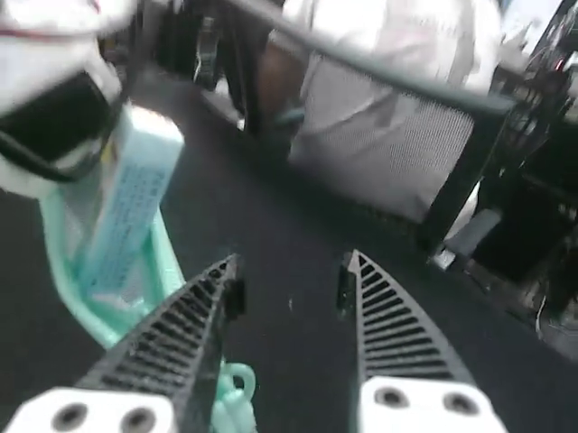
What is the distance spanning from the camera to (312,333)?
0.363 meters

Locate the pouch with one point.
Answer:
(85,311)

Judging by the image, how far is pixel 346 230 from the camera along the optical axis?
48.6 cm

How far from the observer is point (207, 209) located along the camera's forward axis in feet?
1.539

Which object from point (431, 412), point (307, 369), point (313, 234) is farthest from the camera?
point (313, 234)

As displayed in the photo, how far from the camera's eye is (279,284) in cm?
40.0

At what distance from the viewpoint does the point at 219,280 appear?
0.118m

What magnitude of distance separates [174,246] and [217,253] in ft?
0.141

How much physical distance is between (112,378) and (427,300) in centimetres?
38.9

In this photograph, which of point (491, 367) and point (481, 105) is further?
point (481, 105)

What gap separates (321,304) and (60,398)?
32.9 cm

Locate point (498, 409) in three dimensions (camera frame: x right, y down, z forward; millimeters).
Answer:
(179, 165, 340)

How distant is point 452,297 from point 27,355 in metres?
0.390

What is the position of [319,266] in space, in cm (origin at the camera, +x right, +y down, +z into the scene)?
(3.8, 5.9, 43.0)

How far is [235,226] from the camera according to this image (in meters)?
0.455

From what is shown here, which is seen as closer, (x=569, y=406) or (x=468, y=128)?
(x=569, y=406)

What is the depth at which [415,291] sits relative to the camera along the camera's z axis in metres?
0.429

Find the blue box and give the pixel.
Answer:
(127,211)

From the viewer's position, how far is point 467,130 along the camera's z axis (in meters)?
0.524
